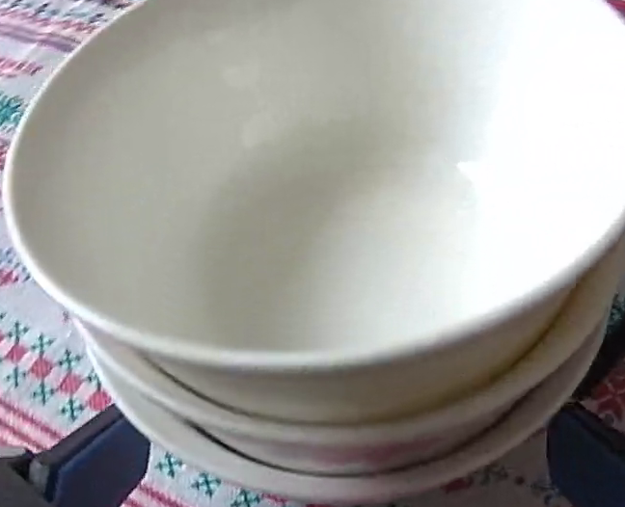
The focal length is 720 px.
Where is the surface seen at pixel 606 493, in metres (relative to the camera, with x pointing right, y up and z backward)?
(0.049, -0.040, -0.109)

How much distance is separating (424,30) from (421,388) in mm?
87

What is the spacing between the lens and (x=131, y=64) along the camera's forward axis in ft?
0.465

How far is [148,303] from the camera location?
12.8 centimetres

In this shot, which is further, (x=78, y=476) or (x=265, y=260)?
(x=265, y=260)

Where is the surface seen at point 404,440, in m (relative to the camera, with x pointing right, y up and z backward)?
(0.013, -0.026, -0.097)

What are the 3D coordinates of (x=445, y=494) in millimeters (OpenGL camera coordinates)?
(31, -58, -165)

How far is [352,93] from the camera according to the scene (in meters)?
0.158

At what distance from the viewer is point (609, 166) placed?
0.386 ft

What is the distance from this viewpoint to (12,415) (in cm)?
18.6

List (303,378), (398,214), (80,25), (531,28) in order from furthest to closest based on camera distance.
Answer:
(80,25)
(398,214)
(531,28)
(303,378)

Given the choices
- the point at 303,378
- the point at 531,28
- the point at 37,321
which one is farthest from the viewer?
the point at 37,321

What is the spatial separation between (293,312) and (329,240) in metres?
0.019

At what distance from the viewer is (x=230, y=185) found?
15.4 centimetres

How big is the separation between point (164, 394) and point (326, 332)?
0.159 feet

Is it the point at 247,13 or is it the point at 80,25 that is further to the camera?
the point at 80,25

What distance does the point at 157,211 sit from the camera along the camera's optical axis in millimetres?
142

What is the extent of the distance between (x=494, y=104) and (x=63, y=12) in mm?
242

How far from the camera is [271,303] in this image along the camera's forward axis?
14.4 centimetres

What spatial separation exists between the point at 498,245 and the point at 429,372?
6.3 centimetres

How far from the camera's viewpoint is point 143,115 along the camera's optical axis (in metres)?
0.143

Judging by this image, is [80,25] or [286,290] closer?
[286,290]

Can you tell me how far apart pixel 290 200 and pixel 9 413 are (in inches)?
4.03
